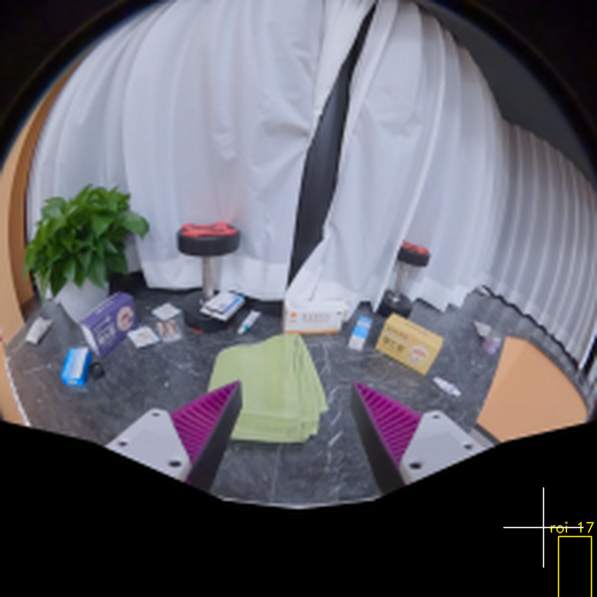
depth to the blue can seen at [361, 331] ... 63.3 cm
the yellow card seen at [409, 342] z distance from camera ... 55.9 cm
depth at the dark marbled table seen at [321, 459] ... 33.1 cm
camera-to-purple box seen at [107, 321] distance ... 42.4 cm
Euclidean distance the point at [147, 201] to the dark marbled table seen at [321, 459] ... 70.6 cm
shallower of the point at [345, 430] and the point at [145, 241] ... the point at [345, 430]
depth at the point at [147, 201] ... 47.9 cm
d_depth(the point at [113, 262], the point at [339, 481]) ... 18.7 cm
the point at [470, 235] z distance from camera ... 75.3 cm
